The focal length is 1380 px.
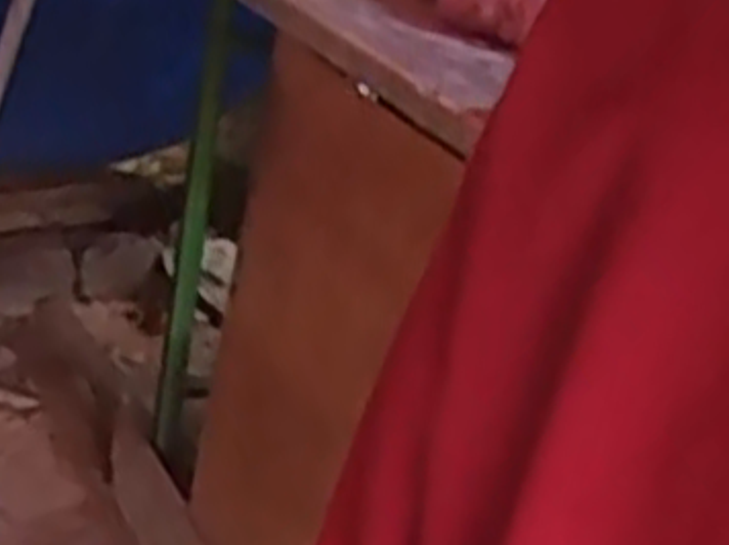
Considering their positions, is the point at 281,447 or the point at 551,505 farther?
the point at 281,447

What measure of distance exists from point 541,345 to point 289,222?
1.530 metres

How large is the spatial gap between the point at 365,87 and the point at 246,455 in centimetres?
52.6

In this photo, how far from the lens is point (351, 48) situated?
1701mm

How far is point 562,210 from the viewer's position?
0.735 ft

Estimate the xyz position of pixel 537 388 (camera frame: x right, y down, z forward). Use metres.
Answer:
(0.028, 0.018, 0.226)

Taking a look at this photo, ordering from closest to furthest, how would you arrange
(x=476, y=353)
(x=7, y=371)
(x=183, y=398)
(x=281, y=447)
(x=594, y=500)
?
(x=594, y=500)
(x=476, y=353)
(x=281, y=447)
(x=183, y=398)
(x=7, y=371)

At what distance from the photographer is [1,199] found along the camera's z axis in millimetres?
2724

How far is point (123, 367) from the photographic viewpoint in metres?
2.571

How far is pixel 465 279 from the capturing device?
9.57 inches

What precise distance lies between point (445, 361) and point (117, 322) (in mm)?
2599

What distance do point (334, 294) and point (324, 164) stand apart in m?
0.164

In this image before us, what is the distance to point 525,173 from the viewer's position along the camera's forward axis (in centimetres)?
23.0

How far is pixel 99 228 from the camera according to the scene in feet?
9.087

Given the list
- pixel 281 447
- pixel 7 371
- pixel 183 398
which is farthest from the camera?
pixel 7 371

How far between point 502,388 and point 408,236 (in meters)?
1.425

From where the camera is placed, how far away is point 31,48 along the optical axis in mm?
2595

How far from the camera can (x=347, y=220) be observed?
168.0cm

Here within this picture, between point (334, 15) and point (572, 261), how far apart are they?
1515mm

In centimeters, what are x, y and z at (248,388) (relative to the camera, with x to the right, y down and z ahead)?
(-15.2, 15.2, 182.3)

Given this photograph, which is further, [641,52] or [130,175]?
[130,175]

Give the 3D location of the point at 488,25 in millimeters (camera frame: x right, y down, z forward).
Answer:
(153, -305, 1707)
